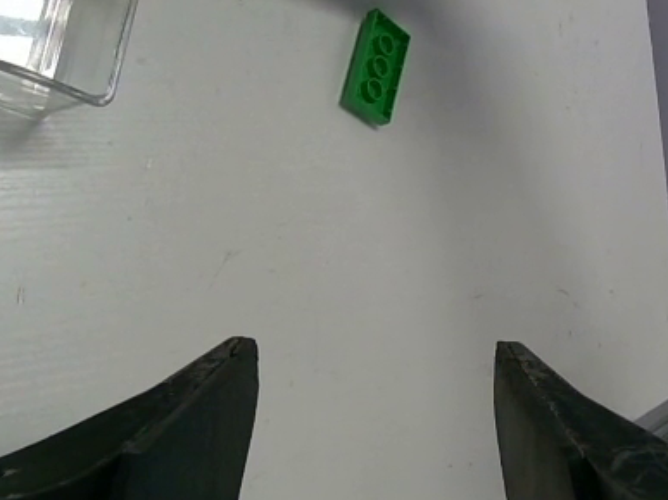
[request] Estimate the distance between the camera and the green brick near <378, 61>. Answer in inches. Roughly is fine.
[reply] around 17 inches
